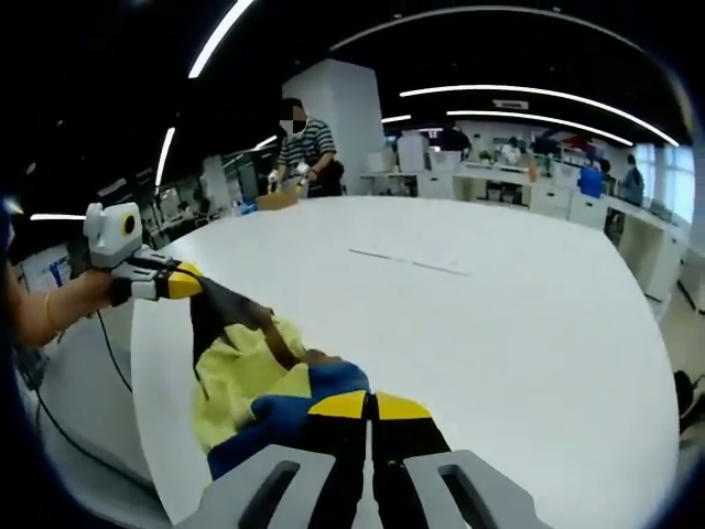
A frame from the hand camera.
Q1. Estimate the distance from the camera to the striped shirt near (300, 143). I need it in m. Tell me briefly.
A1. It's about 1.41 m away.

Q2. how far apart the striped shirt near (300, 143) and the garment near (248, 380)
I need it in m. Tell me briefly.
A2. Around 1.66 m, point to point.

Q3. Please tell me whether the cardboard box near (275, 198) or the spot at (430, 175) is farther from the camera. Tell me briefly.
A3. That would be the spot at (430, 175).

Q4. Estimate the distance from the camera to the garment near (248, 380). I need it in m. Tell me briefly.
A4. It's 0.20 m away.

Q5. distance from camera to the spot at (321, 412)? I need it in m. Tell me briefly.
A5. It's 0.08 m away.

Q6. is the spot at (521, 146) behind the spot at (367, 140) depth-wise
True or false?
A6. true

